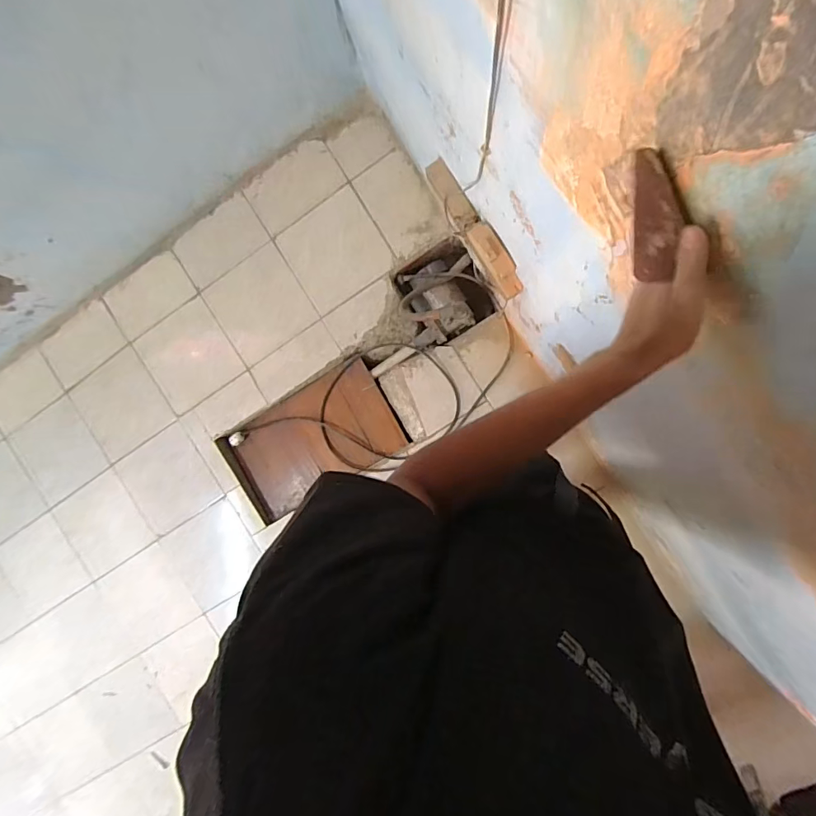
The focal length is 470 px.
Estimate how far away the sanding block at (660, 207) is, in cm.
36.3
